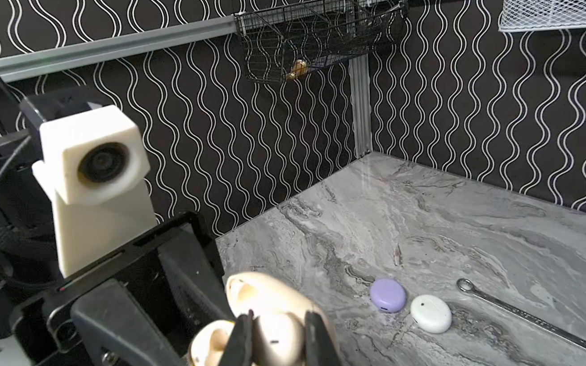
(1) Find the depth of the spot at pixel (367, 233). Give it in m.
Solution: 0.591 meters
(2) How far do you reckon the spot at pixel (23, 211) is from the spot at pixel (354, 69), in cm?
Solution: 80.9 centimeters
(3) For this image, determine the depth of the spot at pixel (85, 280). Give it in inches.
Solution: 5.6 inches
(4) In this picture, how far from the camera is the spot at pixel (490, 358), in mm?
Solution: 378 millimeters
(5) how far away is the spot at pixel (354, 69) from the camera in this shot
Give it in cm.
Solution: 84.0 centimeters
